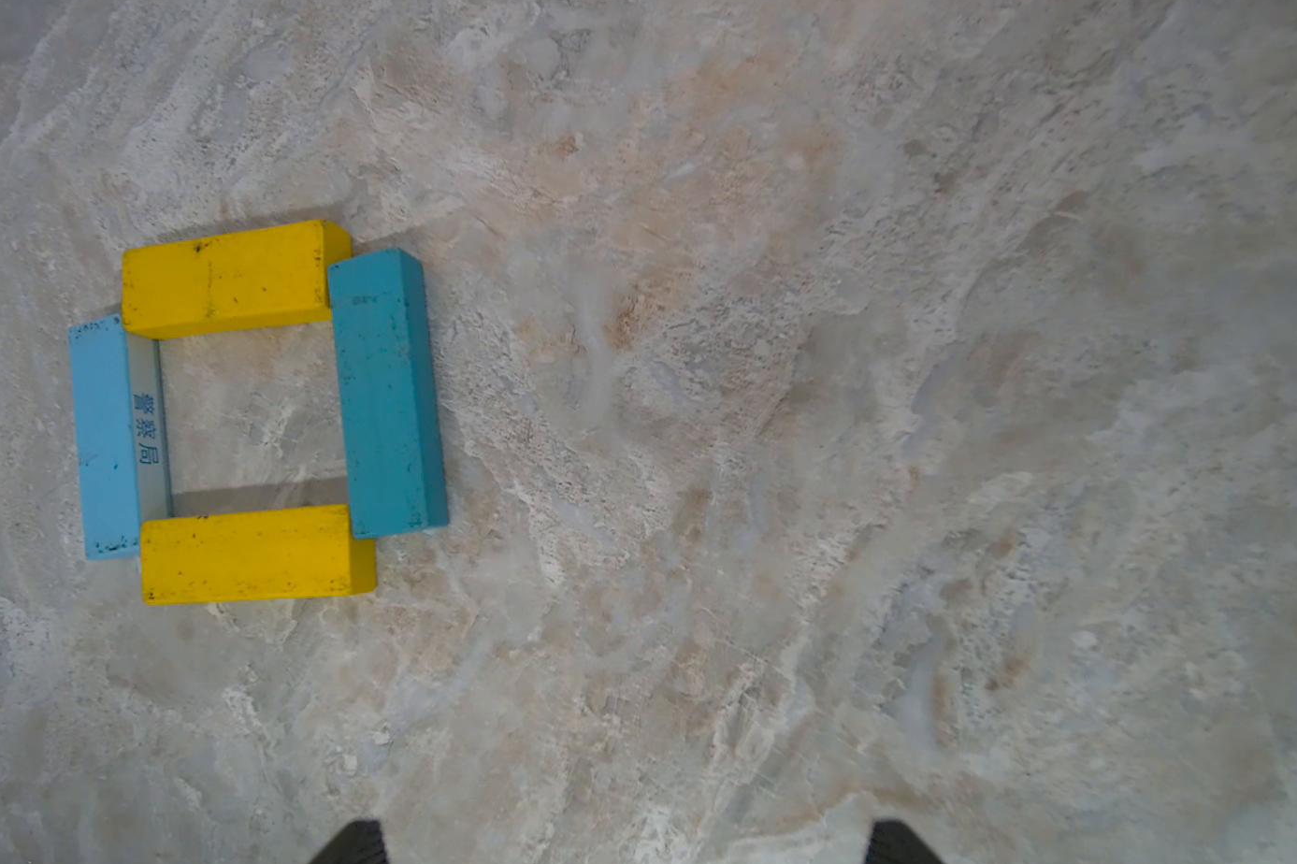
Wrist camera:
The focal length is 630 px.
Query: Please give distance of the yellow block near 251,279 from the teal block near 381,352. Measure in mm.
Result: 61 mm
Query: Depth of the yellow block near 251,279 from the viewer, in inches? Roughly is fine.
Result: 9 in
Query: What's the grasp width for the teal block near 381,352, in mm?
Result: 32 mm
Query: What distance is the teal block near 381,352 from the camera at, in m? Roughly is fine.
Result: 0.21 m
